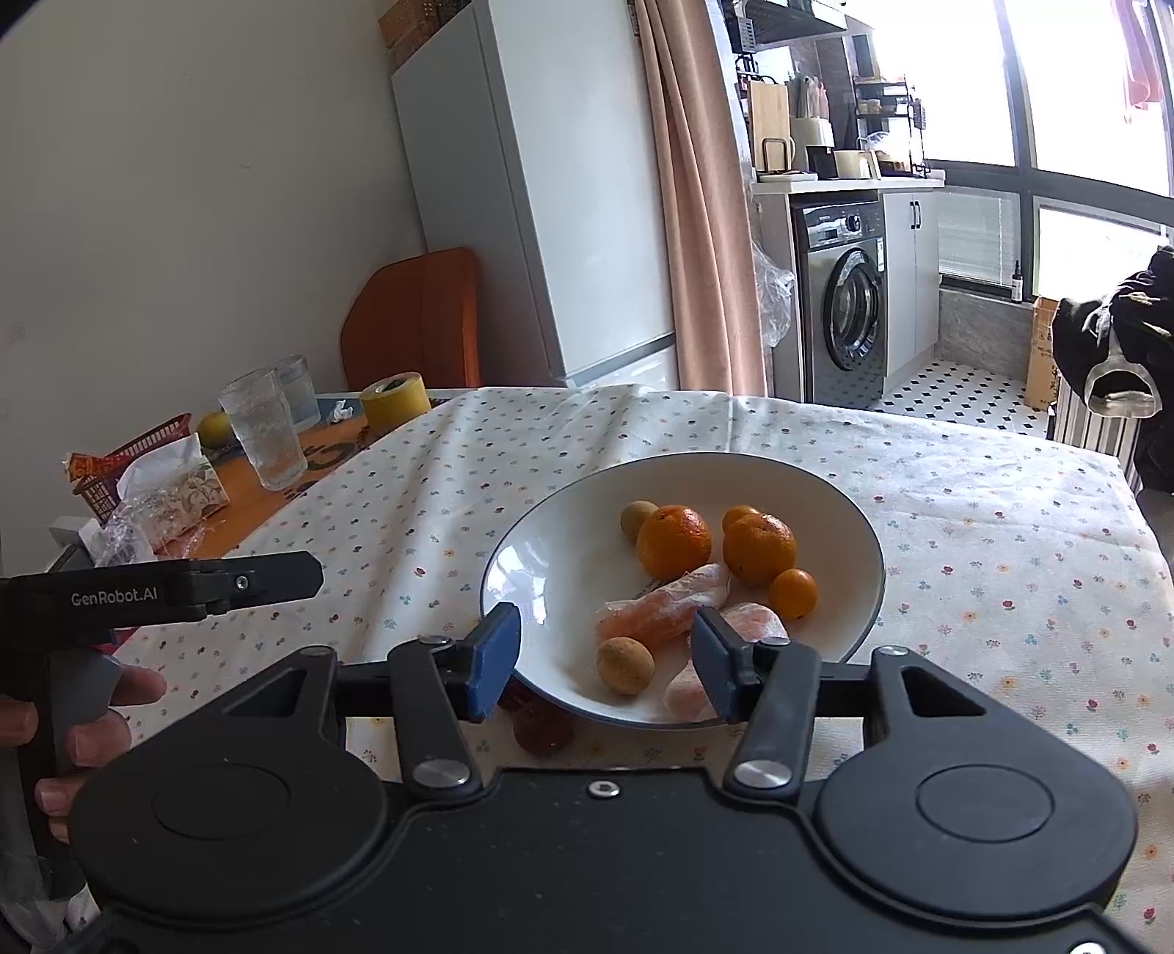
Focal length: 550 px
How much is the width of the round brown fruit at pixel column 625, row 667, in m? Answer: 0.027 m.
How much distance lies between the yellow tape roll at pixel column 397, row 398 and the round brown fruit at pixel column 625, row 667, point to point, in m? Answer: 0.473 m.
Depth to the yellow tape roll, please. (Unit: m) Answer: 0.594 m.
